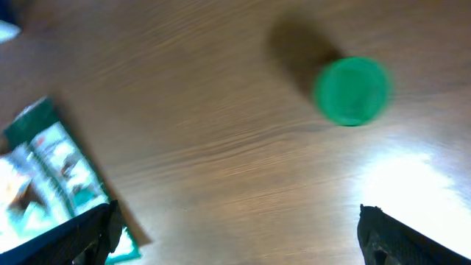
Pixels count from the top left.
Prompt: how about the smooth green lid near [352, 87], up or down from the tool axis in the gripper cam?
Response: Up.

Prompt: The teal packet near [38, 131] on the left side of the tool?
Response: Yes.

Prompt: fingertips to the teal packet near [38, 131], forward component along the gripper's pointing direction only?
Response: 0.271 m.

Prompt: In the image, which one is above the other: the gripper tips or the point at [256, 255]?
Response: The gripper tips.

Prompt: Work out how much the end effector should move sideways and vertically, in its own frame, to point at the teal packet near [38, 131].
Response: 0.314 m left and 0.086 m down.

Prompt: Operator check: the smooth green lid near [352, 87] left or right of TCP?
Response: Right.

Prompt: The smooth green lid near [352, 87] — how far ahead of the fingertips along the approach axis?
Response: 0.148 m.

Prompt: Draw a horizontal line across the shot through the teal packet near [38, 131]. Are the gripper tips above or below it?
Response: Below.

